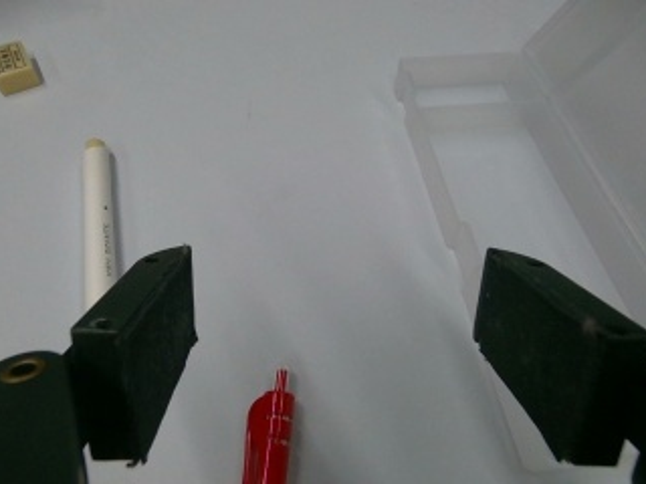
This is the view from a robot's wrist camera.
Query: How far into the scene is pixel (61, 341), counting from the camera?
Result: The camera is 6.8 in from pixel (61, 341).
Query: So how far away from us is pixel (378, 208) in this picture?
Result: Looks like 8.6 in.
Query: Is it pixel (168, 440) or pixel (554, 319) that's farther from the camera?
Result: It would be pixel (168, 440).
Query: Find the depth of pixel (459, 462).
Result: It's 6.3 in away.
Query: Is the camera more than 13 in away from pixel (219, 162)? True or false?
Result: False.
